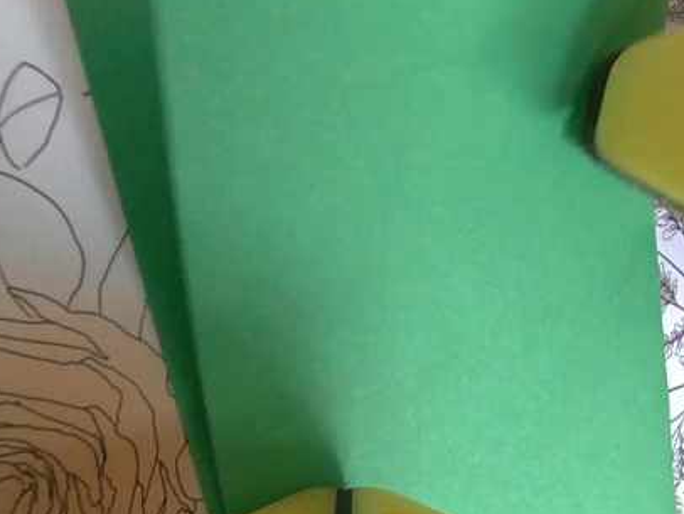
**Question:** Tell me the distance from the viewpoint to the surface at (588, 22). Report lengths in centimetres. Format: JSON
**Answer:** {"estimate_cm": 9.6}

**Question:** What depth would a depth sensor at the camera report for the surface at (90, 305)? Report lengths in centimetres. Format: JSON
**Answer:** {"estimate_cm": 7.1}

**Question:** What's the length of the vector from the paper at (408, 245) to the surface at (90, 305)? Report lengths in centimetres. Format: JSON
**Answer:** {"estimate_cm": 4.0}

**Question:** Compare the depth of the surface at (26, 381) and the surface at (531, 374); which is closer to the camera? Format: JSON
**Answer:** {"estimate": "surface at (26, 381)"}

